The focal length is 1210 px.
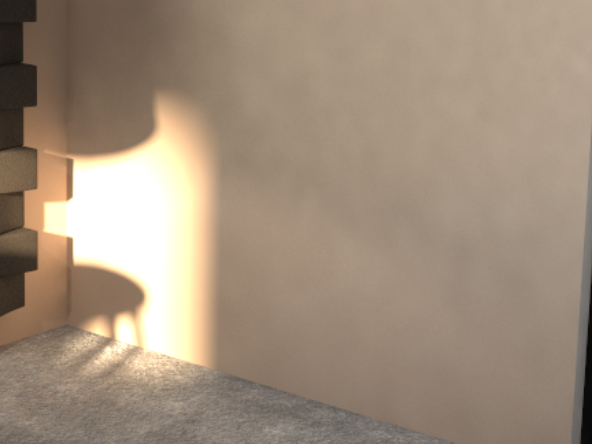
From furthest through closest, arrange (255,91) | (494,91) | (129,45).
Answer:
1. (129,45)
2. (255,91)
3. (494,91)

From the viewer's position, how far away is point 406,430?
2.66 meters

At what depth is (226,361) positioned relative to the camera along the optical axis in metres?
2.99

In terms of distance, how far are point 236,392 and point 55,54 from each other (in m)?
0.96

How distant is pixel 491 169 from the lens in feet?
7.90

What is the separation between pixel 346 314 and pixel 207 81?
633mm

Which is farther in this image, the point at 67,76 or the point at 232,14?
the point at 67,76

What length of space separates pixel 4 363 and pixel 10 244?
0.28 meters

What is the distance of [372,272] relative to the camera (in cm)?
266

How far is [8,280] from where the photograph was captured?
122 inches

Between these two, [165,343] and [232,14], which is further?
[165,343]

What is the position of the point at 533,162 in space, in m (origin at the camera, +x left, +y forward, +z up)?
(-0.46, 2.34, 0.11)

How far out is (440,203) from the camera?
8.22 ft

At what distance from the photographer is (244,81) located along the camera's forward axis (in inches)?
110

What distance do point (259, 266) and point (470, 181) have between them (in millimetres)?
630

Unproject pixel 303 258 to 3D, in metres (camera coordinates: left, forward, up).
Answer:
(-0.02, 2.78, -0.08)

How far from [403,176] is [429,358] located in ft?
1.29

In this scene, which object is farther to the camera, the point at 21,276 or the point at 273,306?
the point at 21,276

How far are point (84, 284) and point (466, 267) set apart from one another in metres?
1.17

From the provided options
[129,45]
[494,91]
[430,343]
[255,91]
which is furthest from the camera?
[129,45]

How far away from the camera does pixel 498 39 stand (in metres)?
2.34

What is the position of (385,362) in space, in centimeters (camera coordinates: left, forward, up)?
(-19, 268, -31)

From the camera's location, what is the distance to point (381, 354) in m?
2.68
